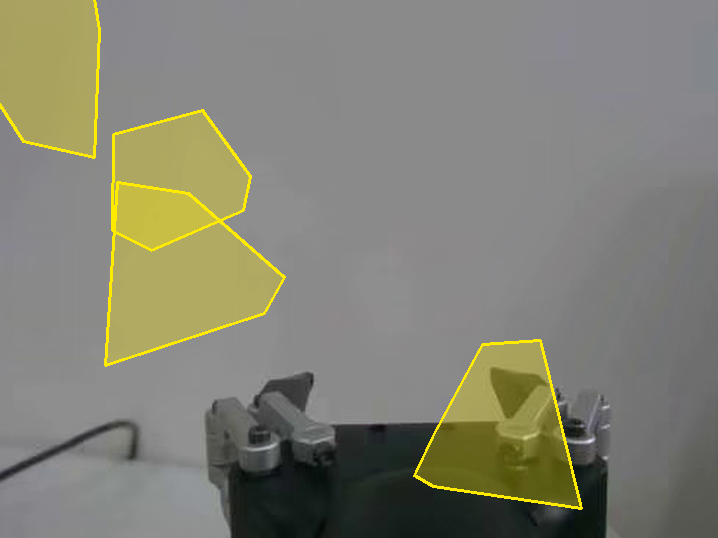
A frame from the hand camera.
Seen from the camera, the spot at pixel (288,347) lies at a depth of 486 mm.
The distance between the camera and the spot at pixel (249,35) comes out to 445 mm.
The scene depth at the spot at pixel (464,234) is 457 mm.
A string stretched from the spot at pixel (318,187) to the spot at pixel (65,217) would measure 249 mm.
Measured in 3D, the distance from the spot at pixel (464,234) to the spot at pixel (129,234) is 324 mm.
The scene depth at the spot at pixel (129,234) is 483 mm.
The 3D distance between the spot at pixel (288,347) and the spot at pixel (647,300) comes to 357 mm.
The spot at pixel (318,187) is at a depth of 461 mm.
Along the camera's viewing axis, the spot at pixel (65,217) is 486 mm out.
